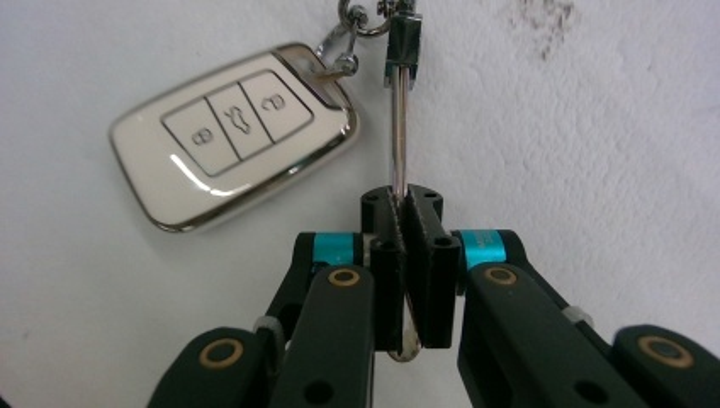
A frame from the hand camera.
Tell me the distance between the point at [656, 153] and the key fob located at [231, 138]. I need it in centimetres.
13.5 cm
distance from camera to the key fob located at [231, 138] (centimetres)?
11.4 cm
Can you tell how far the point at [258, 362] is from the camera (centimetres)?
5.1 cm
